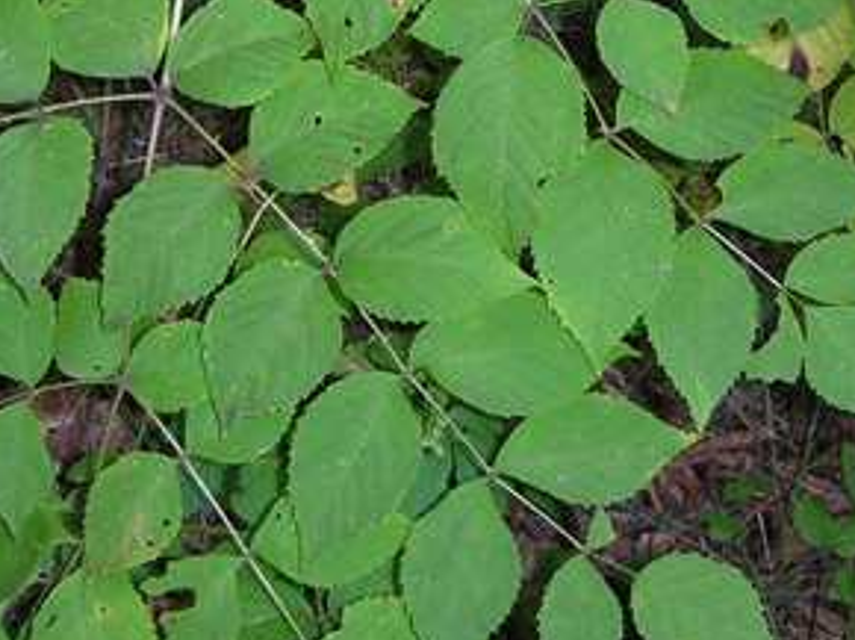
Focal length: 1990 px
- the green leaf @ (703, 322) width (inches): 2.1
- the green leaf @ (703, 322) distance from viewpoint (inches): 39.1
